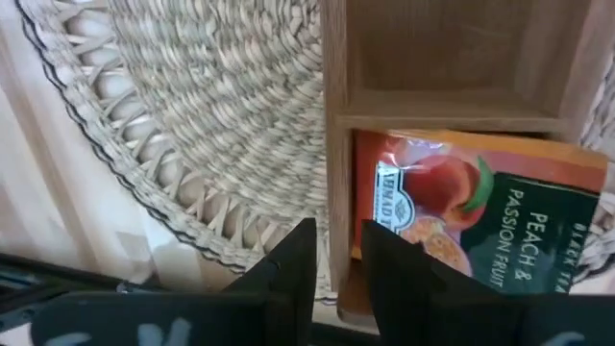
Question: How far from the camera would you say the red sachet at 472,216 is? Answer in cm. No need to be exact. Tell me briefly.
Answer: About 11 centimeters.

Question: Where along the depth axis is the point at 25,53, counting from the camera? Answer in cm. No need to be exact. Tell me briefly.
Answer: That's 20 centimeters.

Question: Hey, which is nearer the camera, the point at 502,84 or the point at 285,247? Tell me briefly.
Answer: The nearer one is the point at 285,247.

